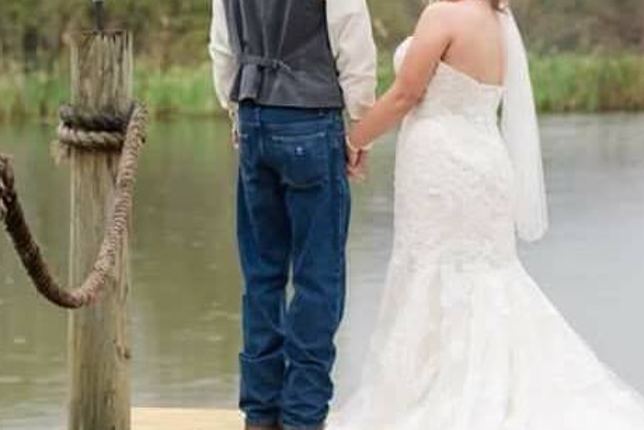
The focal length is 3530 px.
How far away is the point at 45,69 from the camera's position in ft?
131

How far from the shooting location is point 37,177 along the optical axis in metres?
25.5

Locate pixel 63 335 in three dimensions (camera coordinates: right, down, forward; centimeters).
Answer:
(-109, 51, 1491)

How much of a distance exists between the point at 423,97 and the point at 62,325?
255 inches

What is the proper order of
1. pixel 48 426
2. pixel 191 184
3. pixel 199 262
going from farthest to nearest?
pixel 191 184, pixel 199 262, pixel 48 426

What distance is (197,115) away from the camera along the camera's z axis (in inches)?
1487

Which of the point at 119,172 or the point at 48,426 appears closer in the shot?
the point at 119,172

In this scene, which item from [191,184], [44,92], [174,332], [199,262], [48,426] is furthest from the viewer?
[44,92]

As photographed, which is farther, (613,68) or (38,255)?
(613,68)

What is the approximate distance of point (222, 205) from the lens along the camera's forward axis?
893 inches

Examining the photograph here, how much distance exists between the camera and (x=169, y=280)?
678 inches

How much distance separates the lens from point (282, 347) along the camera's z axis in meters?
8.93

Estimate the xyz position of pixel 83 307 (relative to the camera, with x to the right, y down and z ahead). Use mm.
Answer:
(-554, 213, 8197)

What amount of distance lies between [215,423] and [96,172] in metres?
1.28

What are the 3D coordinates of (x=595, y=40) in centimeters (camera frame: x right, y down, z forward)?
(399, -255, 5133)

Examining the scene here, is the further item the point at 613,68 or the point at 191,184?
the point at 613,68

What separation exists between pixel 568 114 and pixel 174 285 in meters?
20.8

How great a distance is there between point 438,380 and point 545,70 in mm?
29765

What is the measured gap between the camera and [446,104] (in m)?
8.96

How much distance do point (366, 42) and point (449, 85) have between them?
481 mm

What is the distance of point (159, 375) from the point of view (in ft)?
43.1

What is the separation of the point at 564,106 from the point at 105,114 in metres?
29.7

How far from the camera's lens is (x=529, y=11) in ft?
169
